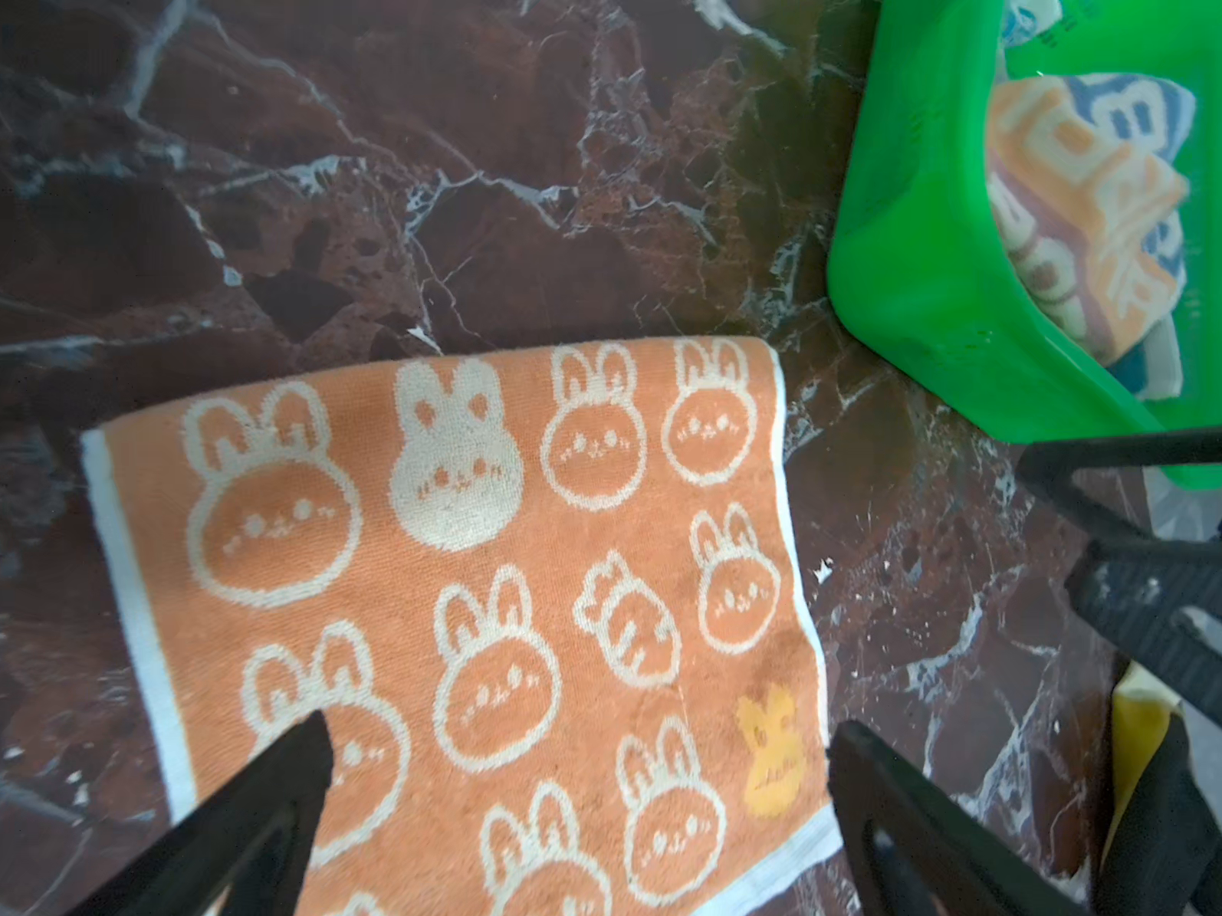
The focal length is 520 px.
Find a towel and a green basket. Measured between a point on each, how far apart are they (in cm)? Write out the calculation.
Towel: at (474, 553), depth ≈ 19.2 cm
Green basket: at (928, 298), depth ≈ 23.8 cm
Offset across the image ≈ 22.5 cm
Depth offset = 23.8 - 19.2 = 4.6 cm
Distance = sqrt(offset across the image^2 + depth offset^2) = sqrt(22.5^2 + 4.6^2) = 23.0 cm
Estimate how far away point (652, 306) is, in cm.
24.7
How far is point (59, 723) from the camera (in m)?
0.15
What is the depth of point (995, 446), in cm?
35.6
